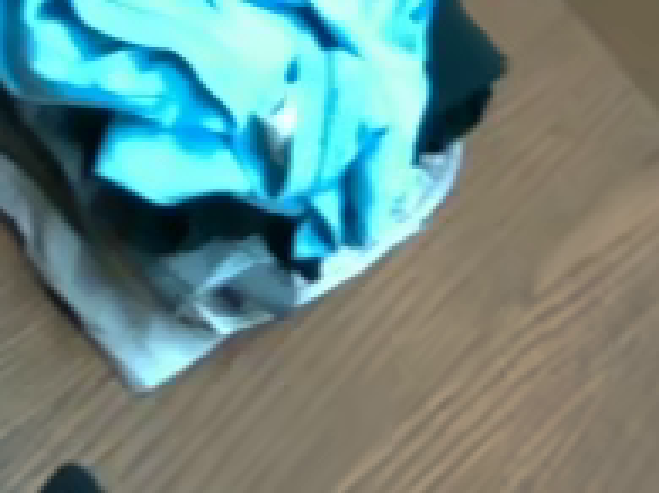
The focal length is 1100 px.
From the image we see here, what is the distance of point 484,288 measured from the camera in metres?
0.697

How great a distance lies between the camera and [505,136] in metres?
0.779

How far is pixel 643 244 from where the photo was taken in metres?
0.812

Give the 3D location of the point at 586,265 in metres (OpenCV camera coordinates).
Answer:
(0.158, 0.012, 0.765)

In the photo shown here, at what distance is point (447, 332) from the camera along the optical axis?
66.0 centimetres

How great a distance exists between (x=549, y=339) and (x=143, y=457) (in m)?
0.299

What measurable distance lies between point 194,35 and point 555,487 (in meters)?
0.360

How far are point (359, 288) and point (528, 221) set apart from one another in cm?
16.3

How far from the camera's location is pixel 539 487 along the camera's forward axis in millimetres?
647

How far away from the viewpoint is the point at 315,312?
0.609 m

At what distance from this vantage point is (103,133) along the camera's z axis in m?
0.447

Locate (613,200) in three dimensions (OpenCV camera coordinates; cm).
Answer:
(18.7, -3.2, 81.7)

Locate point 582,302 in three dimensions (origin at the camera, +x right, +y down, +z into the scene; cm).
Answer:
(15.2, 3.5, 74.6)

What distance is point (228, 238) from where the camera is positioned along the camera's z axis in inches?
19.18

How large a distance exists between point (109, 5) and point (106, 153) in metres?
0.061

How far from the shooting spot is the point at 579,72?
0.868 meters

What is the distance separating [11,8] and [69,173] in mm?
78

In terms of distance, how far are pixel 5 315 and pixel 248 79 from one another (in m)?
0.164
